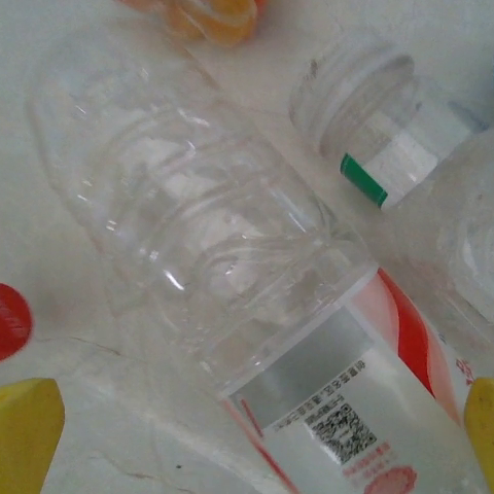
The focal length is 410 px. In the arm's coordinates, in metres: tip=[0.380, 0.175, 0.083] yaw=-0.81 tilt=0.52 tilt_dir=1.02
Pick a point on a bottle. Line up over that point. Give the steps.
Bottle: pixel (273, 293)
Spot straight below the gripper: (269, 389)
Gap right in the image: about 0.001 m
Gap up in the image: about 0.024 m
Image right, in the arm's axes = (cos(yaw), sin(yaw)) = (cos(-0.81), sin(-0.81)) = (0.689, -0.724)
Image up, in the arm's axes = (-sin(yaw), cos(yaw)) = (0.724, 0.689)
Move = gap right * image right + gap up * image up = 0.001 * (0.689, -0.724) + 0.024 * (0.724, 0.689) = (0.018, 0.016) m
Target = tip + move = (0.380, 0.175) + (0.018, 0.016) = (0.398, 0.191) m
Distance to move = sqrt(0.018^2 + 0.016^2) = 0.024 m
Lined up already (within 0.02 m)? 0.024 >= 0.02, so no
